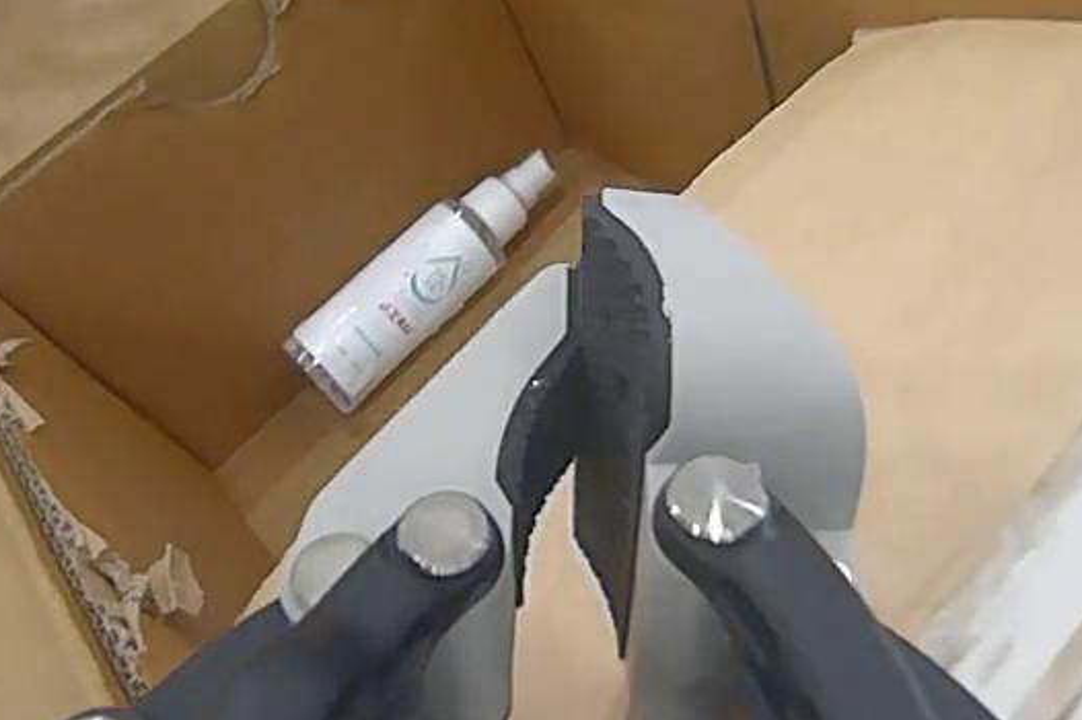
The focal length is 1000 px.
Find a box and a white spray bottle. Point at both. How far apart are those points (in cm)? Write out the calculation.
Box: at (1041, 254), depth ~ 17.3 cm
White spray bottle: at (414, 289), depth ~ 40.6 cm
Difference in the image plane ~ 15.4 cm
Depth difference = 40.6 - 17.3 = 23.3 cm
Straight-line distance = sqrt(difference in the image plane**2 + depth difference**2) = sqrt(15.4**2 + 23.3**2) = 27.9 cm
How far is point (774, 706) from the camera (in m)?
0.07
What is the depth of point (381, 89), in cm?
39.3
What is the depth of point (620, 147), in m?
0.42
